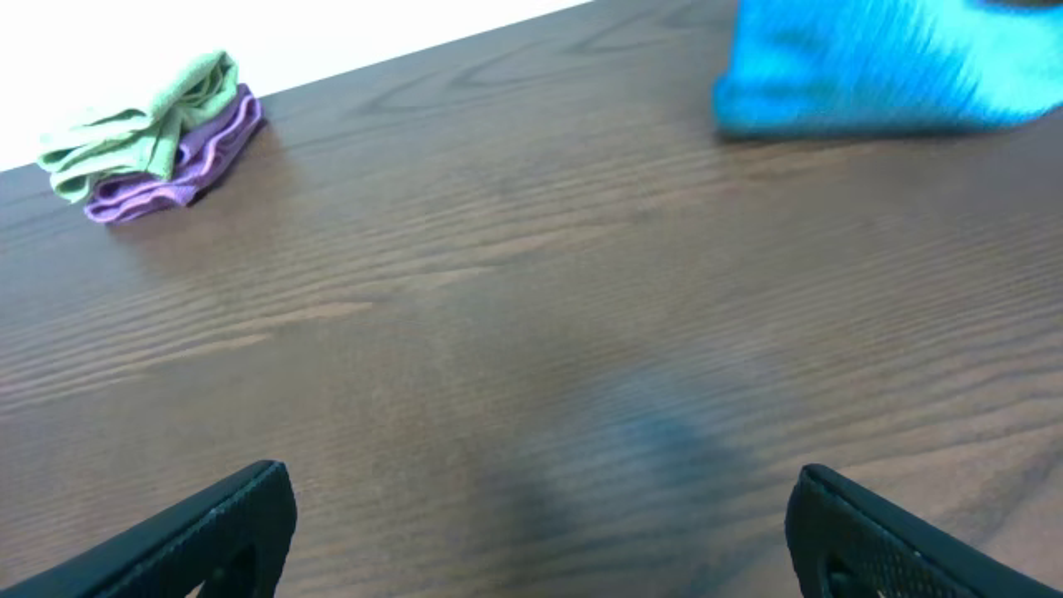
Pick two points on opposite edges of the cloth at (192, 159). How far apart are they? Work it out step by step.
Real size: about 15.7 cm
Endpoints: (103, 221), (261, 113)
Size in the image = sqrt((261 - 103)^2 + (221 - 113)^2) = 191 px
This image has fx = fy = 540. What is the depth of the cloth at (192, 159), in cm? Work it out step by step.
Distance from the camera = focal length * real size / size in the image = 540 * 15.7 / 191 = 44.4 cm
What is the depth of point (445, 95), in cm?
48.1
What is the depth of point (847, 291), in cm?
26.4
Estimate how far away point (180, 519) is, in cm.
7.0
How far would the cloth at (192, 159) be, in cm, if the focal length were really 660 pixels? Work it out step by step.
Distance from the camera = focal length * real size / size in the image = 660 * 15.7 / 191 = 54.3 cm
